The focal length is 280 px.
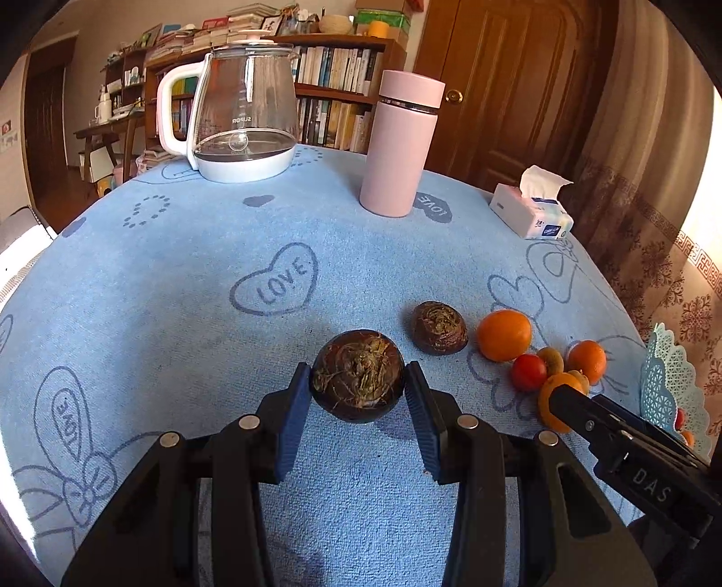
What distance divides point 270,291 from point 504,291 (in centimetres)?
20.8

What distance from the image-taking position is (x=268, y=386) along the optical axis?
0.468ft

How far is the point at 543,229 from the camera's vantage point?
1.107 feet

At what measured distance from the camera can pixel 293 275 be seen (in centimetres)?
20.6

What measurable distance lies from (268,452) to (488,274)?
0.827 ft

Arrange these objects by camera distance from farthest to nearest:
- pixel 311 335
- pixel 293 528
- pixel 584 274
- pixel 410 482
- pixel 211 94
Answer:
pixel 584 274
pixel 211 94
pixel 311 335
pixel 410 482
pixel 293 528

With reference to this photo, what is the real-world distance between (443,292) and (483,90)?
3.817 ft

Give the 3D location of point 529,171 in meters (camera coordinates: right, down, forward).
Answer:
(0.243, -0.179, 0.310)

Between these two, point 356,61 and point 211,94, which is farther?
point 356,61

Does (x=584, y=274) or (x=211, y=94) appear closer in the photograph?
(x=211, y=94)

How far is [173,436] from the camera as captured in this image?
6.3 centimetres

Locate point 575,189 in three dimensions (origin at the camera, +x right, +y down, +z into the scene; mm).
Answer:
(819, -406, 749)

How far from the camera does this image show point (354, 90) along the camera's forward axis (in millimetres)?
896

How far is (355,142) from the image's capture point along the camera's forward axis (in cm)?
101.7

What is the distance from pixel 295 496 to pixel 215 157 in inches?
13.68

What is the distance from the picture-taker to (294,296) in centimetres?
19.2

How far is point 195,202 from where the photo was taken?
253 mm
